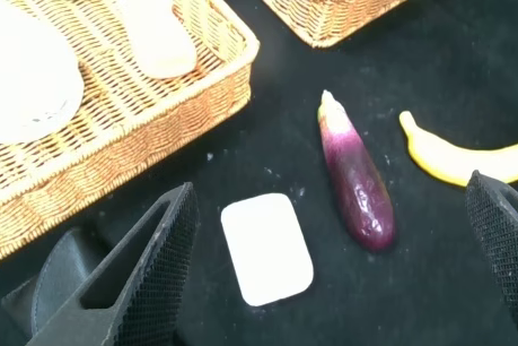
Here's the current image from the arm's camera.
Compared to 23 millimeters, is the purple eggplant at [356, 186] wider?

Yes

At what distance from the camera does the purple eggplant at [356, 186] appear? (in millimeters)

317 millimeters

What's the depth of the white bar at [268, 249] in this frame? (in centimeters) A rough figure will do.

29 centimeters

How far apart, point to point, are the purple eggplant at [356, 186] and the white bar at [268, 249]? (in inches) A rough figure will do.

4 inches

